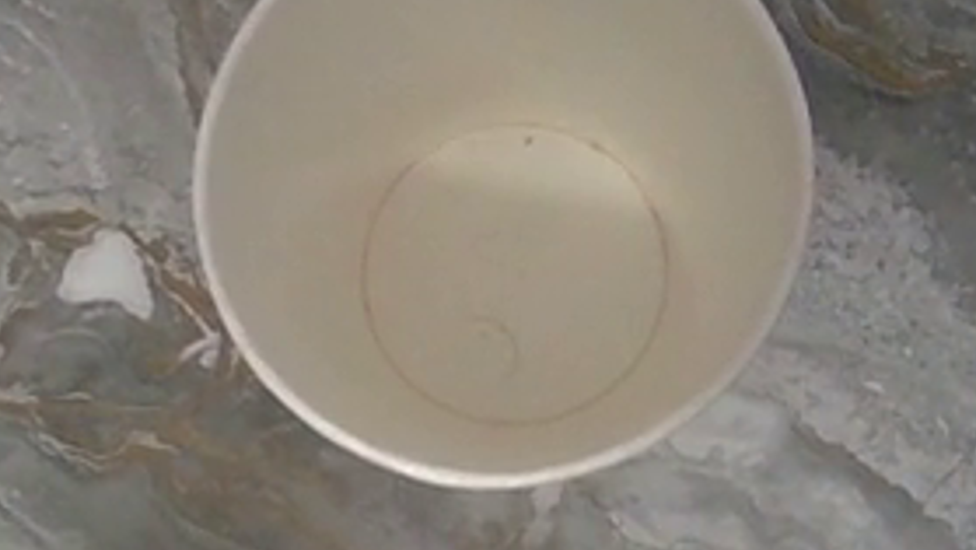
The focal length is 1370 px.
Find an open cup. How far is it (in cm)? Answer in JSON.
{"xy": [501, 183], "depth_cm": 27.9}
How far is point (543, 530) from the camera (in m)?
0.282
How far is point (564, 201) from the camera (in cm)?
27.8
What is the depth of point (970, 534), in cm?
26.9
